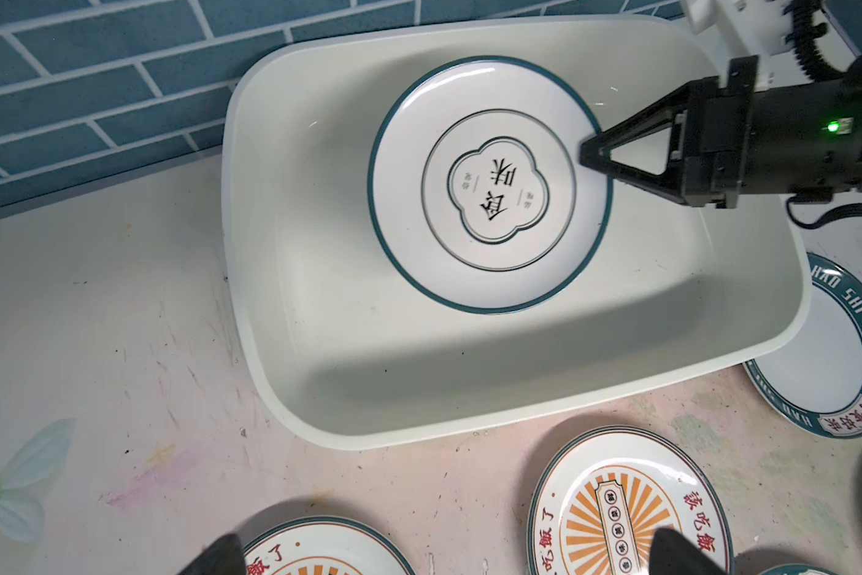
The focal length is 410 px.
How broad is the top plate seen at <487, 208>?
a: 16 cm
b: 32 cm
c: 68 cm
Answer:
a: 16 cm
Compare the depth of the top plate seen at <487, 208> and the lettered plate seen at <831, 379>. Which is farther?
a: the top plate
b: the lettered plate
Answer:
b: the lettered plate
